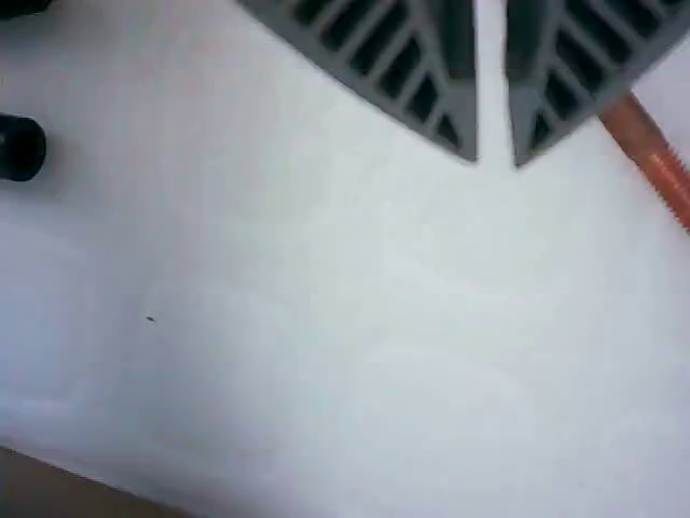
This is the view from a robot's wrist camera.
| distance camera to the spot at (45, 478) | 214 mm. |
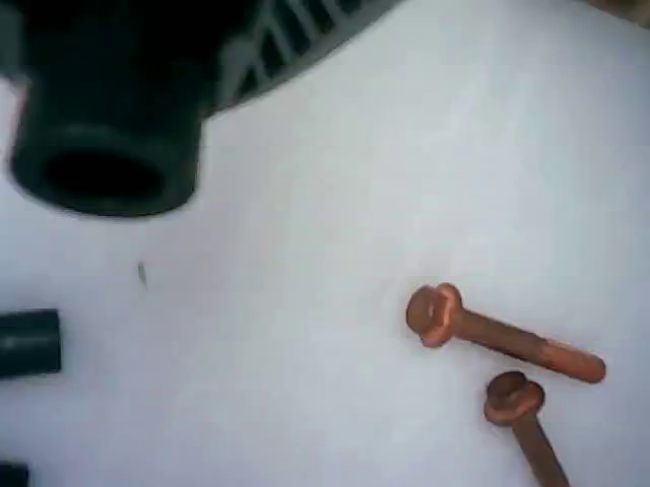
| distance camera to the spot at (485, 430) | 259 mm. |
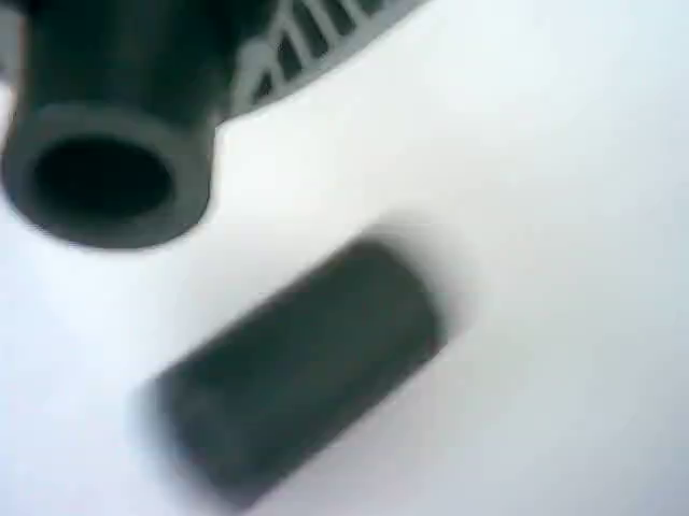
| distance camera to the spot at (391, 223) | 178 mm. |
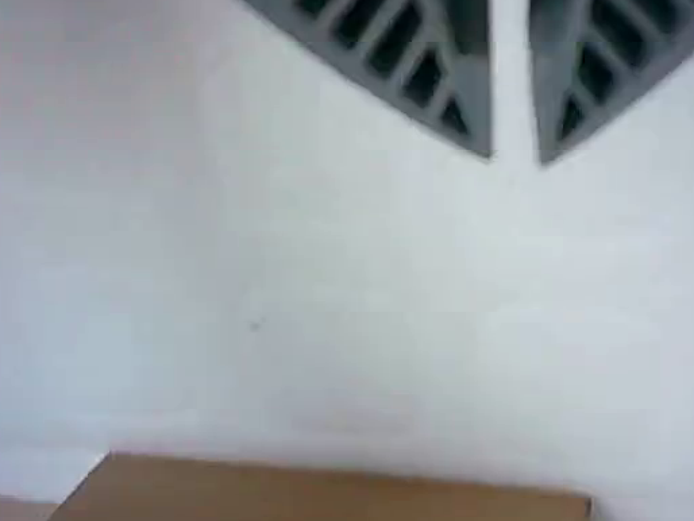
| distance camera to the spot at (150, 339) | 231 mm. |
